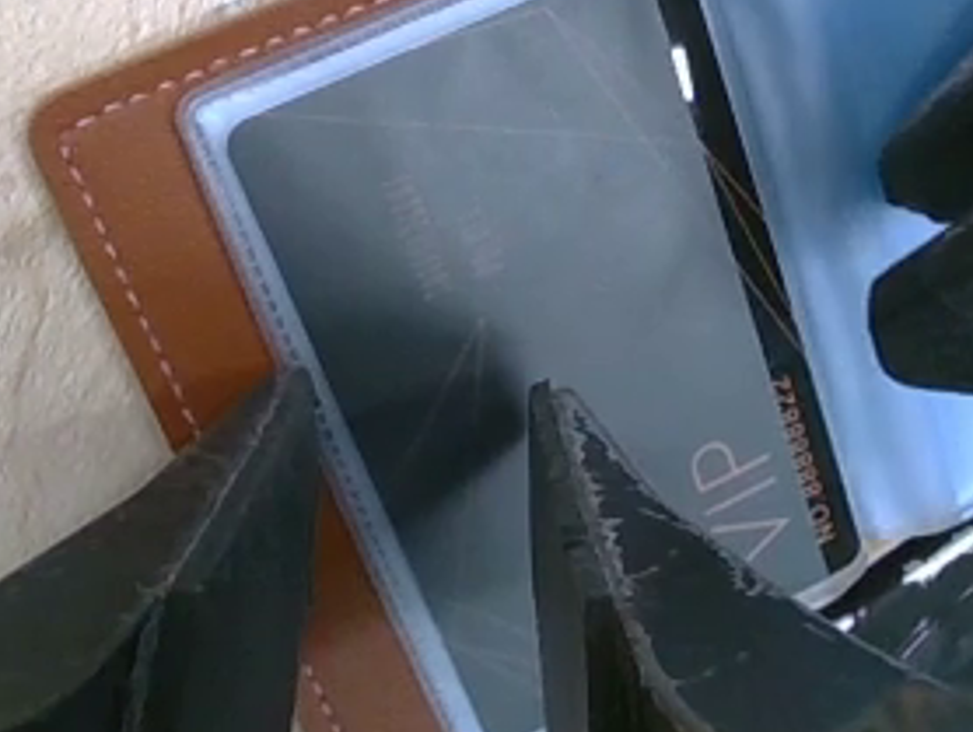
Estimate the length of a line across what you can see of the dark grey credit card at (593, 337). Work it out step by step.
Actual span ≈ 5.6 cm
Endpoints: (350, 443), (774, 259)
Apparent span = √((774 - 350)² + (443 - 259)²) = 462 px
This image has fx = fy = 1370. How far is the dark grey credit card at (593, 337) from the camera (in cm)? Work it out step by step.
Depth = focal length × actual span / apparent span = 1370 × 5.6 / 462 = 16.6 cm
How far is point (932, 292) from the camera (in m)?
0.14
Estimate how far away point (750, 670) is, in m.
0.07
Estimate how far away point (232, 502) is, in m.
0.11
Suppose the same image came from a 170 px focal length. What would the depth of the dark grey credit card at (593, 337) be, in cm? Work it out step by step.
Depth = focal length × actual span / apparent span = 170 × 5.6 / 462 = 2.1 cm
